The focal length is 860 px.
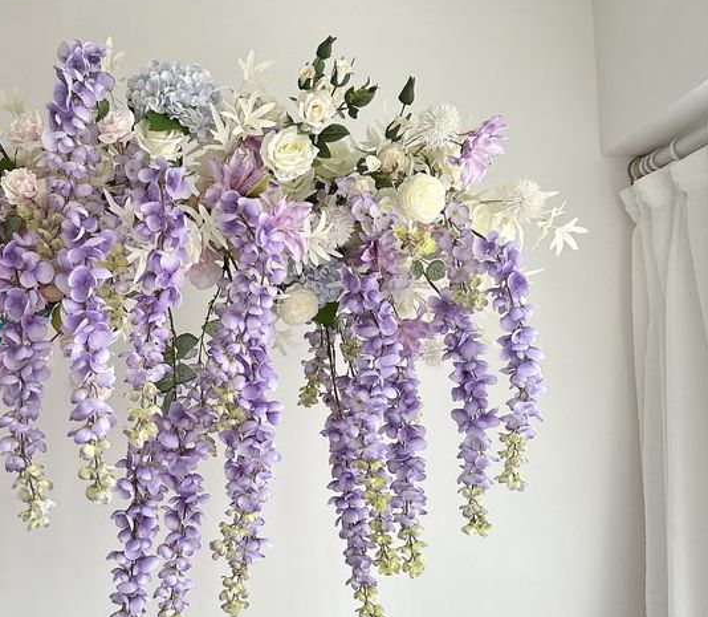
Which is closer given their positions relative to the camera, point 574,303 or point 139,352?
point 139,352

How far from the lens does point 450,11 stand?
7.60ft

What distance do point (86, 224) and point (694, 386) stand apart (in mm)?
1485

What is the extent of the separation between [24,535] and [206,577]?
467 millimetres

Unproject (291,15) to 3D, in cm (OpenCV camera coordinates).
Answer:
(-17, -78, 229)

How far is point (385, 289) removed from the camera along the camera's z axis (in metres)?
1.17

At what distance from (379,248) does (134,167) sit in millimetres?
333

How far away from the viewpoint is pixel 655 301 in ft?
7.05

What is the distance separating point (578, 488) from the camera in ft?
7.27

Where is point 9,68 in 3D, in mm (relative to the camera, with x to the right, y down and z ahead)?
(-905, -631, 2243)

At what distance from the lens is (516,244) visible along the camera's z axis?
3.86ft

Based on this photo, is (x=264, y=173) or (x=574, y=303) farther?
(x=574, y=303)

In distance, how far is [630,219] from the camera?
228 cm

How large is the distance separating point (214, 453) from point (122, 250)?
306 mm

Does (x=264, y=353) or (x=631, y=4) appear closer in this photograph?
(x=264, y=353)

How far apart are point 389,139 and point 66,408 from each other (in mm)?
1308

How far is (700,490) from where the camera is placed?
1.96 metres

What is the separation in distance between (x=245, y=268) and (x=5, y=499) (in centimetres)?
138

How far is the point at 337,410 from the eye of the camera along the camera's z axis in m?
1.24

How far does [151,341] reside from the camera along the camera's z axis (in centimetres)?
105

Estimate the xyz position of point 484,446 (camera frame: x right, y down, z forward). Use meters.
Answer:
(0.18, 0.19, 1.17)
